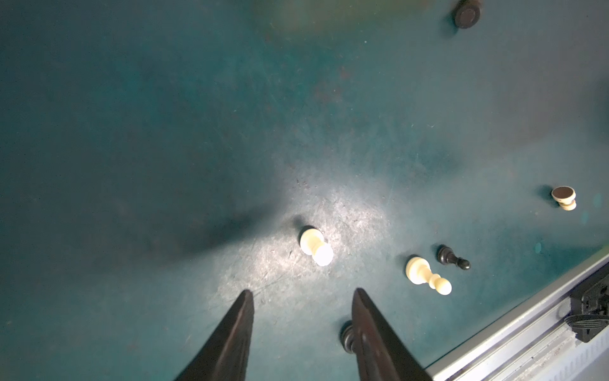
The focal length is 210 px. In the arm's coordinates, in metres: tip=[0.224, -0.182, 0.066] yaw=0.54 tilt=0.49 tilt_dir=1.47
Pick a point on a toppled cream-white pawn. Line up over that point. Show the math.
Toppled cream-white pawn: pixel (314, 246)
Going straight down, the gripper lands at: (278, 256)
Gap right in the picture ≈ 0.020 m
Gap up in the picture ≈ 0.010 m
Picture right, in the arm's axes = (cos(yaw), sin(yaw)) = (cos(0.54), sin(0.54)) = (0.858, 0.514)
Picture up, in the arm's axes = (-sin(yaw), cos(yaw)) = (-0.514, 0.858)
Move = gap right × picture right + gap up × picture up = 0.020 × (0.858, 0.514) + 0.010 × (-0.514, 0.858) = (0.012, 0.019) m
Goal = tip + move = (0.224, -0.182) + (0.012, 0.019) = (0.236, -0.163) m
Length of the move = √(0.012² + 0.019²) = 0.022 m
Lined up to begin with (within 0.02 m)? 0.022 ≥ 0.02, so no
